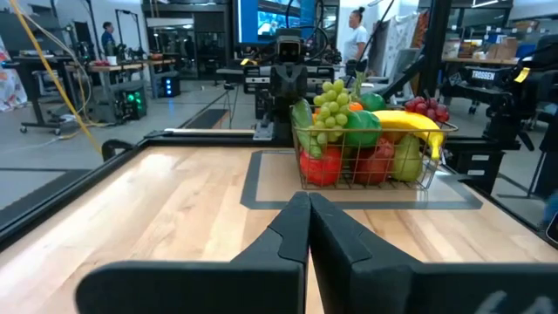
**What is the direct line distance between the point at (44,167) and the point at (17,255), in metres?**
roughly 3.032 m

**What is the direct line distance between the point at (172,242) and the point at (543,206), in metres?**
roughly 2.814 m

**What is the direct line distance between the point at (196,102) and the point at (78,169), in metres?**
roughly 3.031 m

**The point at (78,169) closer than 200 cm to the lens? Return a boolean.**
false

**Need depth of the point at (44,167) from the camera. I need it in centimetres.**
The camera is 267.1 cm from the point at (44,167).

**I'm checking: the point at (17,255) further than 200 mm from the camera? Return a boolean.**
true

